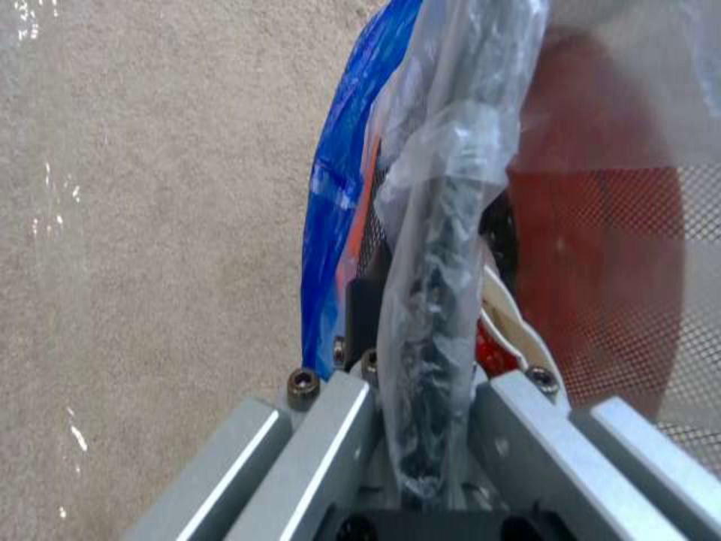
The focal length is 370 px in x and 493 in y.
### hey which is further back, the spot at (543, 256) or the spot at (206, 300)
The more distant is the spot at (206, 300).

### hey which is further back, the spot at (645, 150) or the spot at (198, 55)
The more distant is the spot at (198, 55).

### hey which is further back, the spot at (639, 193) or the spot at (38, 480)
The more distant is the spot at (38, 480).

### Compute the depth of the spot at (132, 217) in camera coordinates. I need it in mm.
I'd estimate 394 mm.

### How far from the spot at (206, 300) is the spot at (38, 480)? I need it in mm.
Looks like 191 mm.

